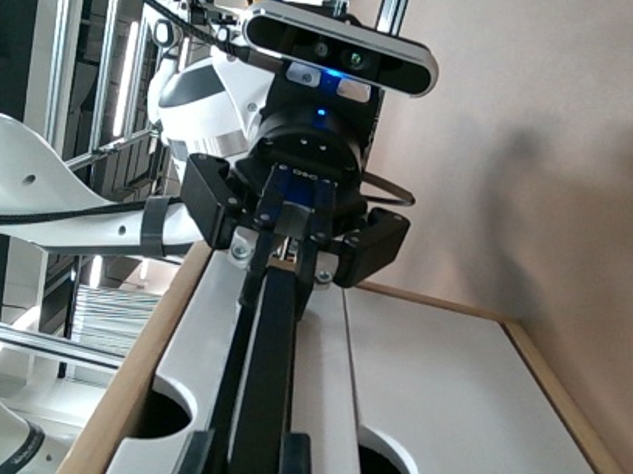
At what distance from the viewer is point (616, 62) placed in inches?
13.39

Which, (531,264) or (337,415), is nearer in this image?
(337,415)

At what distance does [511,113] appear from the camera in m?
0.485

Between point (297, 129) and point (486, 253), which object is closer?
point (297, 129)

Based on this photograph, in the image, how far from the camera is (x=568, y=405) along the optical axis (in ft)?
0.934

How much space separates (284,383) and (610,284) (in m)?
0.187

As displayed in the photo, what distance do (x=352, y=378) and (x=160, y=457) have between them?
106 millimetres

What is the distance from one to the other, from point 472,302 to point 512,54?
8.50 inches

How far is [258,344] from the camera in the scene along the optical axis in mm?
205

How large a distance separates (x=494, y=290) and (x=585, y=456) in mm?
193

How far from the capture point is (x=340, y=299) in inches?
13.44

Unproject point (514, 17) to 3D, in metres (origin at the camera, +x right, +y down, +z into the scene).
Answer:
(0.173, -0.193, 0.536)

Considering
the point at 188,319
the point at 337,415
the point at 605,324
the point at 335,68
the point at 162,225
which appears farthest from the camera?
the point at 162,225

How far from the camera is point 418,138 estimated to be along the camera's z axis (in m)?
0.806

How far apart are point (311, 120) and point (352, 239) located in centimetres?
7.1

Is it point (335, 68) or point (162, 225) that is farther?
point (162, 225)

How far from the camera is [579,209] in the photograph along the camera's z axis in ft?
1.120

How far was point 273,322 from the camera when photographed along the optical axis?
0.220 metres

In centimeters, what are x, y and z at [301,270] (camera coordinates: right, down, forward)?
(-0.7, 1.5, 26.3)

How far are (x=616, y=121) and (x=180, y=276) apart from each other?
0.800 ft

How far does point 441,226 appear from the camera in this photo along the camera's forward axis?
59.9 centimetres

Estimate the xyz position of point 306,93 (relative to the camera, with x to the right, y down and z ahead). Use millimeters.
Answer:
(-6, -80, 336)

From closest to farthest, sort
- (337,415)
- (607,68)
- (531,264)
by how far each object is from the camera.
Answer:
1. (337,415)
2. (607,68)
3. (531,264)
